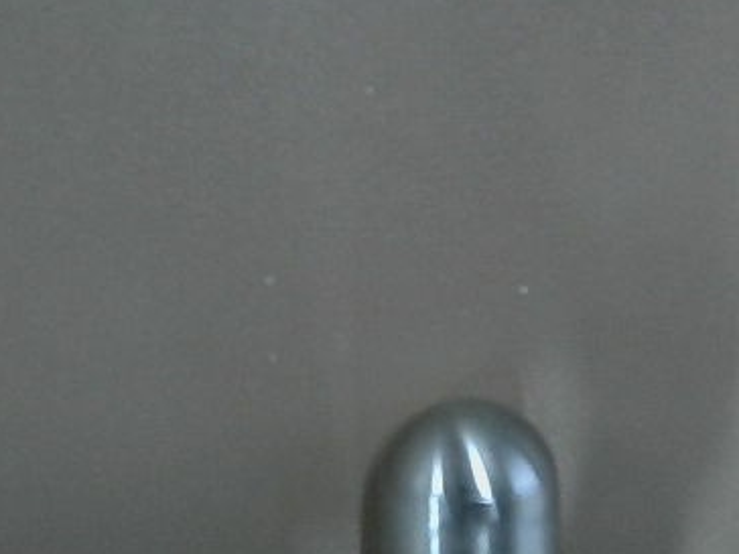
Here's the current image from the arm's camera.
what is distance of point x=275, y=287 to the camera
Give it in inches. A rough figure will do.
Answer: Roughly 5 inches.
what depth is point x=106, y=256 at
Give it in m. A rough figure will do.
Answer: I'd say 0.13 metres.
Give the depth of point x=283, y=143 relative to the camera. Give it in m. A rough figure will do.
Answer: Around 0.13 metres.
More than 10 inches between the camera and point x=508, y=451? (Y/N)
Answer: N
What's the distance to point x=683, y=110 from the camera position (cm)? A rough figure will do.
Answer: Maybe 13 centimetres.
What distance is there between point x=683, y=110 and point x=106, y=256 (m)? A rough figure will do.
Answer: About 0.08 metres.
